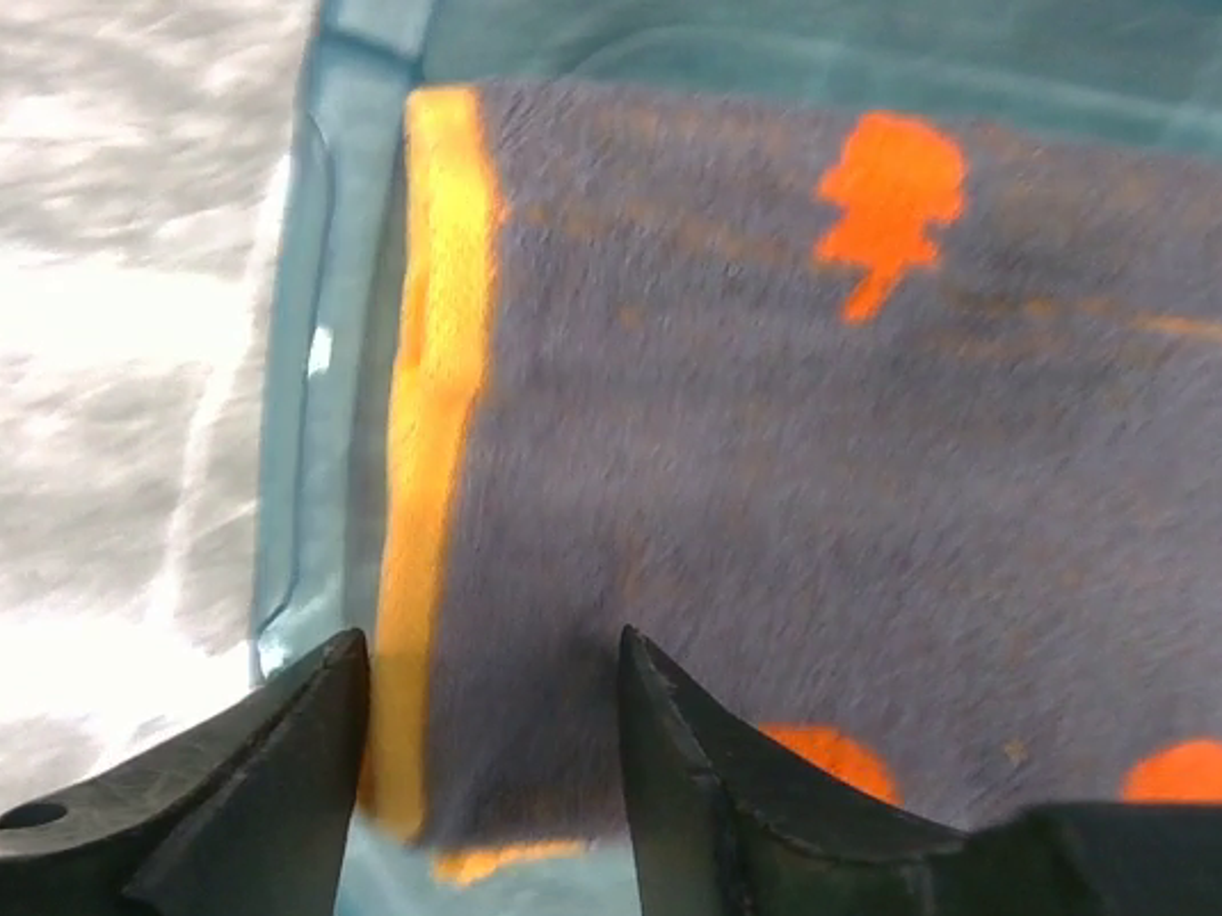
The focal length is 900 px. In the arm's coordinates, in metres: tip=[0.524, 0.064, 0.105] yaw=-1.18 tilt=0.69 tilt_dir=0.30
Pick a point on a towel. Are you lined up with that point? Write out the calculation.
Towel: at (839, 400)
Spot straight below the gripper: (487, 654)
Error right in the image ≈ 0.061 m
Error up in the image ≈ 0.041 m
Image right, in the arm's axes = (cos(yaw), sin(yaw)) = (cos(-1.18), sin(-1.18)) = (0.381, -0.925)
Image up, in the arm's axes = (-sin(yaw), cos(yaw)) = (0.925, 0.381)
Move = error right * image right + error up * image up = 0.061 * (0.381, -0.925) + 0.041 * (0.925, 0.381) = (0.061, -0.041) m
Target = tip + move = (0.524, 0.064) + (0.061, -0.041) = (0.585, 0.023) m
Length of the move = sqrt(0.061^2 + (-0.041)^2) = 0.073 m
Lined up (within 0.02 m)? 0.073 >= 0.02, so no
